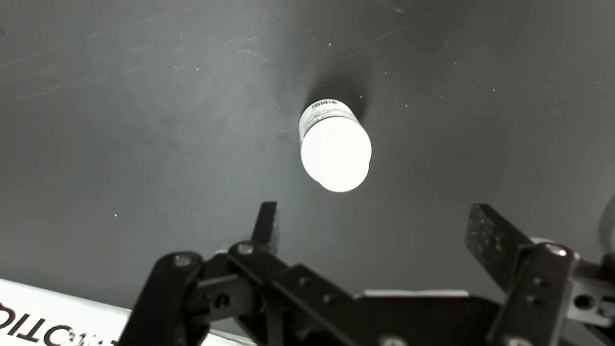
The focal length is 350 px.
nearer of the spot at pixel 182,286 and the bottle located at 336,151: spot at pixel 182,286
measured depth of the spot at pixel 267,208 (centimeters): 14.6
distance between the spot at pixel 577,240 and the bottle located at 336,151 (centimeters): 36.0
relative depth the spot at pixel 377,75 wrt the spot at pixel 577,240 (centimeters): -9.6
